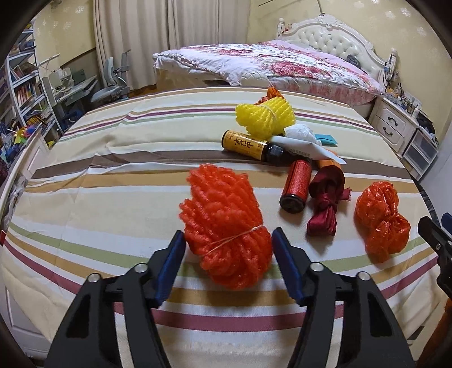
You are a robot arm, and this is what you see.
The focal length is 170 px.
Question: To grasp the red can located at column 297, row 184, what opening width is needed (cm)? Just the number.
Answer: 2.2

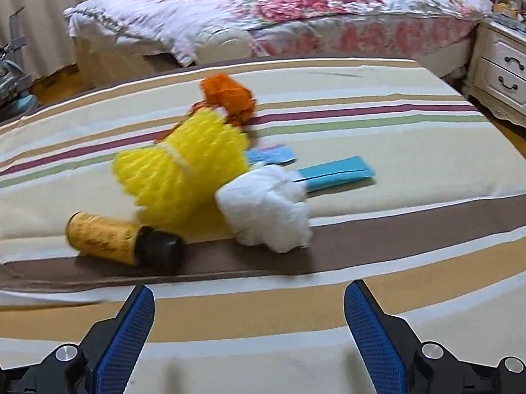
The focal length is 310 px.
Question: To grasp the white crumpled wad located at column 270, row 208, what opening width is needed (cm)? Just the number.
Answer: 4.3

